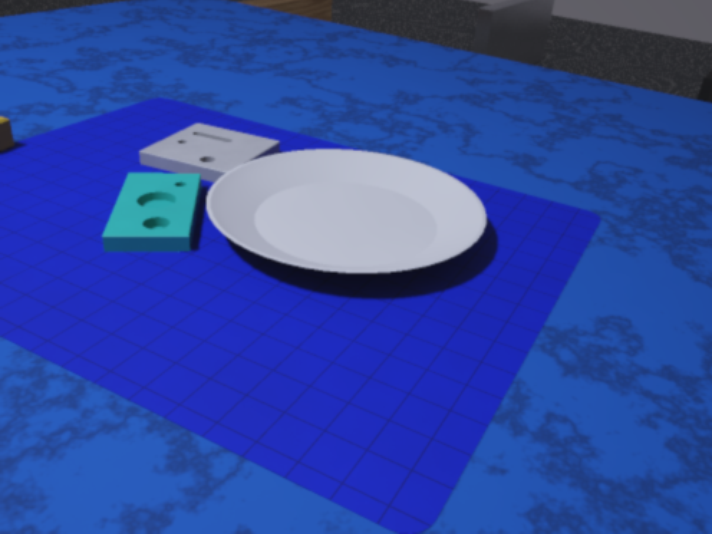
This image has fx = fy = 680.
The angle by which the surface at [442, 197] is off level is 26°.
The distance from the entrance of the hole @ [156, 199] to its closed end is 5 mm.
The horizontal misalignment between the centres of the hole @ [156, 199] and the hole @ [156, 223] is 27 mm.
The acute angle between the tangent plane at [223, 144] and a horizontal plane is 2°.
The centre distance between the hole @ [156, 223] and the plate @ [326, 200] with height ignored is 100 mm.
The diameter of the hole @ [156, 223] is 13 mm.
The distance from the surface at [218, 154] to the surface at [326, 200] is 85 mm.
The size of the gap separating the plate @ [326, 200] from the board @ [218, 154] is 11 mm.
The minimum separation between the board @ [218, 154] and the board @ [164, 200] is 10 mm.
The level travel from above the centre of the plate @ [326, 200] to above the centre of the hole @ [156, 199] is 103 mm.
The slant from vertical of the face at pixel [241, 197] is 64°.
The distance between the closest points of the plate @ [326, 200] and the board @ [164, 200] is 10 mm.
